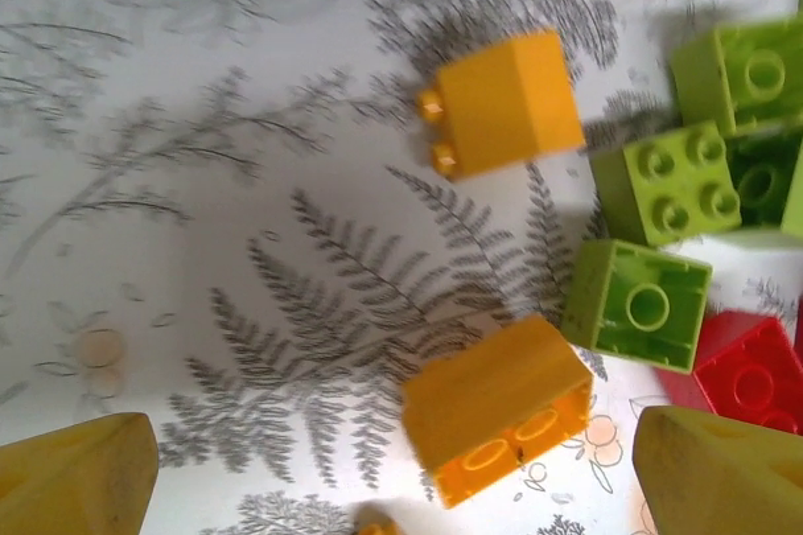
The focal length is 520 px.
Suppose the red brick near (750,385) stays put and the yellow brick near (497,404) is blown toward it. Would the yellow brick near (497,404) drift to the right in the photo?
yes
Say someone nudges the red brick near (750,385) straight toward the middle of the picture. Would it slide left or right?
left
